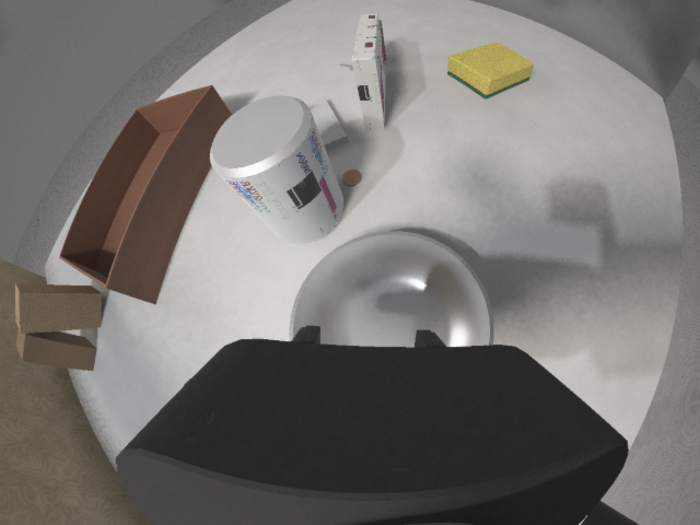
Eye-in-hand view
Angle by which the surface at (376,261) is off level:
42 degrees
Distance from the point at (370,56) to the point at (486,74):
6.2 in
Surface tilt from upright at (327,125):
90 degrees
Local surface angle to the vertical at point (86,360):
0 degrees
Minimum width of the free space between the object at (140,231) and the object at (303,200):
4.5 in
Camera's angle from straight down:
22 degrees
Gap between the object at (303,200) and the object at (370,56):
2.9 in
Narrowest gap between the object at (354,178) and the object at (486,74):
7.5 in
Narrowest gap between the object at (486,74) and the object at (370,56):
3.3 in
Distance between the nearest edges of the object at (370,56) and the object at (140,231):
7.2 in
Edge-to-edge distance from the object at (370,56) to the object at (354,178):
2.2 in
